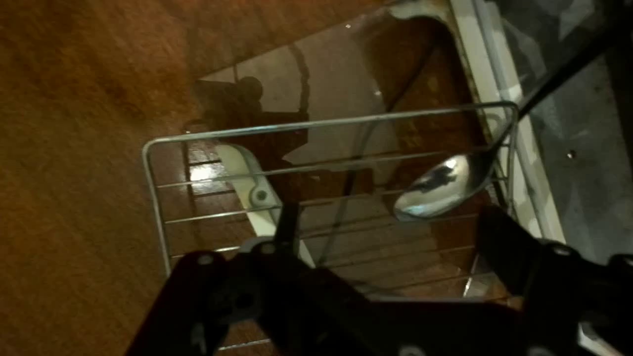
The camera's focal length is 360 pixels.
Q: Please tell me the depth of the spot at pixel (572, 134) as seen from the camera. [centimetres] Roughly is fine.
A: 26 cm
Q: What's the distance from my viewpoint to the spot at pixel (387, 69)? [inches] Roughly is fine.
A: 10 in
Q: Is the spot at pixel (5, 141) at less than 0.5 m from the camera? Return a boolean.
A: true
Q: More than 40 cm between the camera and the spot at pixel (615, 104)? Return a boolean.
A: false
